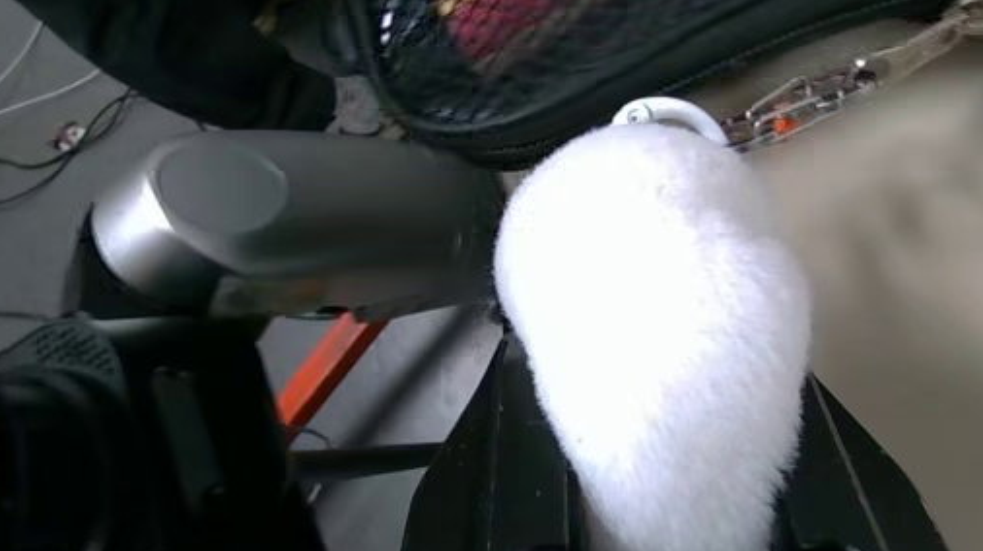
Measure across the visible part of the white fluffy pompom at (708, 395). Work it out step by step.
Actual size: about 2.5 cm
Edges: (563, 449), (809, 359)
Apparent size = sqrt((809 - 563)^2 + (449 - 359)^2) = 262 px
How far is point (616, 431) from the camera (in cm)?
6.3
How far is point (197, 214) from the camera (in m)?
0.32
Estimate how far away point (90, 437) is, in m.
0.24
